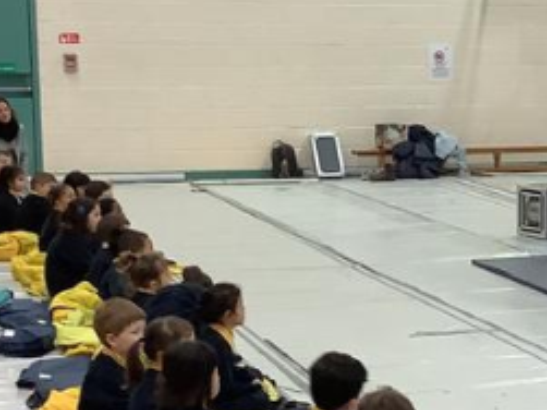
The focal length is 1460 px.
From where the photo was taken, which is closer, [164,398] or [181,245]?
[164,398]

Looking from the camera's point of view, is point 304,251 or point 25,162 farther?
point 25,162

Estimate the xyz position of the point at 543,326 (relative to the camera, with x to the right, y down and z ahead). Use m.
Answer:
(1.55, 0.70, 8.32)

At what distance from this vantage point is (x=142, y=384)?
5782 mm

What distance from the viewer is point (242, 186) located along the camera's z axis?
57.5ft

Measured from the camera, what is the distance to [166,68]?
60.2 feet

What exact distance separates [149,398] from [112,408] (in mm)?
475

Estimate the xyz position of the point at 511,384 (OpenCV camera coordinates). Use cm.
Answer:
(114, 87, 699)

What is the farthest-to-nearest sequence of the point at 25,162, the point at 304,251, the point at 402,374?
1. the point at 25,162
2. the point at 304,251
3. the point at 402,374

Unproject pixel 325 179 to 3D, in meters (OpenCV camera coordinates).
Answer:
(0.65, -0.31, 18.26)

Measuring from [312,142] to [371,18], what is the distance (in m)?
1.80

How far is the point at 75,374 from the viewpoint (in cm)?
732

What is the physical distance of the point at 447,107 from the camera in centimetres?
1930

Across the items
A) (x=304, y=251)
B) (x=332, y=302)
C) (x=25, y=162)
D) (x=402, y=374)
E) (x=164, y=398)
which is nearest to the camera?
(x=164, y=398)

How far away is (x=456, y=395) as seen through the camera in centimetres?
683

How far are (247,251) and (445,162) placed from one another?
7.11 meters

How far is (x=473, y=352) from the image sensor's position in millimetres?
7734

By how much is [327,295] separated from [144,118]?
8.98m

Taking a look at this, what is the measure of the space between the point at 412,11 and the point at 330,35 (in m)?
1.15

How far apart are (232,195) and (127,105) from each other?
249 cm

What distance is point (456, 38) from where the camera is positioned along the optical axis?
19165mm

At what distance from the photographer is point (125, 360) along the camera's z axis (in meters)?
6.12

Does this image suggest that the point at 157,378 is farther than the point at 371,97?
No
